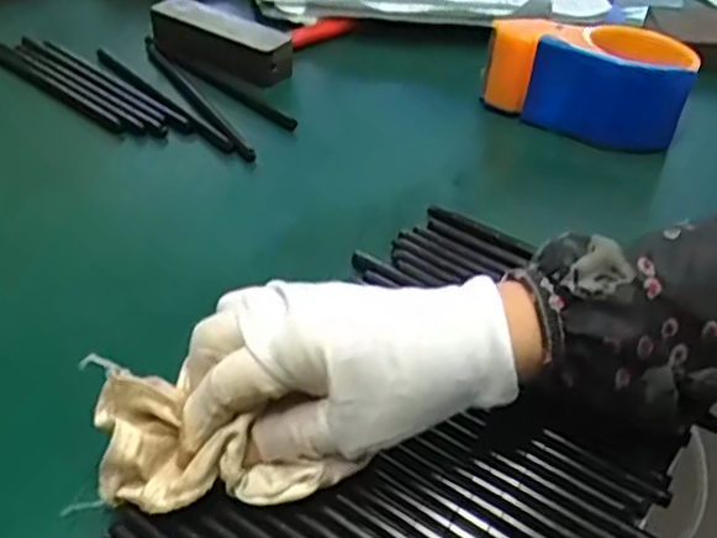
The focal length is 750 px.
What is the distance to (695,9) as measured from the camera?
72.4cm

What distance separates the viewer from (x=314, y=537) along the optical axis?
0.291 meters

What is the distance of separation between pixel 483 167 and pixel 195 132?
196mm

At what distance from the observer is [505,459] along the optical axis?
31.9 centimetres

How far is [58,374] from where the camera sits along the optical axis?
2.147 feet

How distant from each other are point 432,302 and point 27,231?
485 millimetres

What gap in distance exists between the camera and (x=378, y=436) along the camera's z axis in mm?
276

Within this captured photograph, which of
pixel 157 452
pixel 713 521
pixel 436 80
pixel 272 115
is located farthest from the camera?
pixel 713 521

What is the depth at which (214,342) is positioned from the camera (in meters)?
0.296

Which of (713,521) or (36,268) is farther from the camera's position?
(713,521)

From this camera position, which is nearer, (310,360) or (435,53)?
(310,360)

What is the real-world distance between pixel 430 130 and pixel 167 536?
329 mm

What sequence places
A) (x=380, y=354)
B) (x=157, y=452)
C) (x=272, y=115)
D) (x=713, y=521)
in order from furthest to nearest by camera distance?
1. (x=713, y=521)
2. (x=272, y=115)
3. (x=157, y=452)
4. (x=380, y=354)

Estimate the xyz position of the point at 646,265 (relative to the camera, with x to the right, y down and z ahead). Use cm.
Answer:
(10.8, -0.1, 28.2)

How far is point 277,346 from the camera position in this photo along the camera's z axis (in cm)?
27.4

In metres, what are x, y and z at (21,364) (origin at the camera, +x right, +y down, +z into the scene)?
(-0.298, 0.084, 0.666)

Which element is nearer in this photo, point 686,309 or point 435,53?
point 686,309

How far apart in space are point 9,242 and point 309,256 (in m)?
0.352

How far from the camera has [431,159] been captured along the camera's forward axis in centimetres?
49.6

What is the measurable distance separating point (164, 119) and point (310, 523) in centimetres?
32.4

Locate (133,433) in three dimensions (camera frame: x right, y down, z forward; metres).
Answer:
(-0.086, 0.063, 0.290)

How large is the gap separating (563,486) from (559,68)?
11.93 inches

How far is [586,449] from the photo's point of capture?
32.2cm
